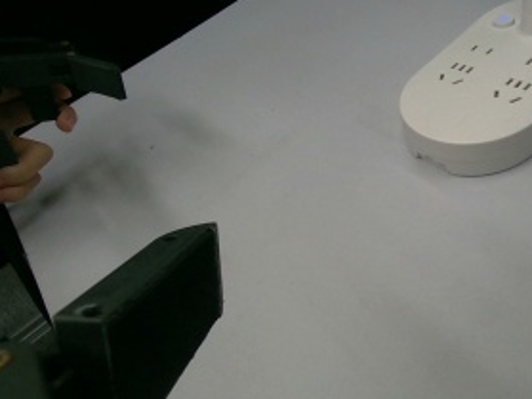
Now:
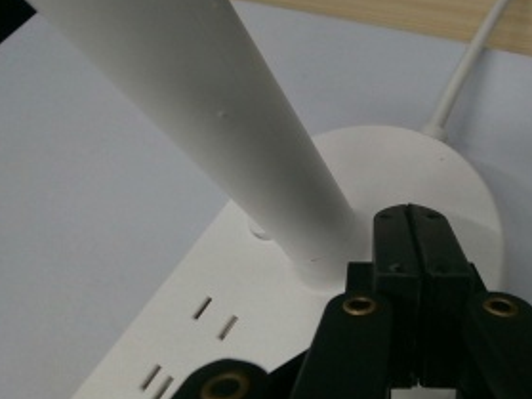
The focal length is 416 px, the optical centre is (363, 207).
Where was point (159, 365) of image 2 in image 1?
[457, 62]
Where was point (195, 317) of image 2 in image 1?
[471, 50]
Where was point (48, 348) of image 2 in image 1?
[355, 93]
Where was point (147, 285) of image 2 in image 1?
[411, 70]
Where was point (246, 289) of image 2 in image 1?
[496, 41]
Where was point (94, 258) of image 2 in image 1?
[373, 63]
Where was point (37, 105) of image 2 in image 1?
[304, 7]
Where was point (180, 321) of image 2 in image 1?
[463, 51]
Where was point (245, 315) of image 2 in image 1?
[497, 47]
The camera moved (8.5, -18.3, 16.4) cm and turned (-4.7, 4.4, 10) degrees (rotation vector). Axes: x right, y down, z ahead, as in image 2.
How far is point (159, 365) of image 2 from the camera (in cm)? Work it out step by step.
Same point in image 1: (457, 62)
Lens distortion: small
Corrected for the turn = (457, 62) rotated by (4.7, -4.4, -10) degrees = (397, 13)
Disparity in y = 13 − 365 = -352 px
Pixels from centre = 13 − 207 = -194 px
Depth = (focal length × move down − pixels from centre × move ahead) / disparity = (416 × (-18.3) − (-194) × 16.4) / (-352) = (-7612.8 − (-3181.6)) / (-352) = -4431.2 / (-352) = 12.6 cm
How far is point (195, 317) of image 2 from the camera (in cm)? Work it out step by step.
Same point in image 1: (471, 50)
Lens distortion: small
Corrected for the turn = (471, 50) rotated by (4.7, -4.4, -10) degrees = (409, -2)
Disparity in y = -2 − 317 = -319 px
Pixels from centre = -2 − 207 = -209 px
Depth = (focal length × move down − pixels from centre × move ahead) / disparity = (416 × (-18.3) − (-209) × 16.4) / (-319) = (-7612.8 − (-3427.6)) / (-319) = -4185.2 / (-319) = 13.1 cm
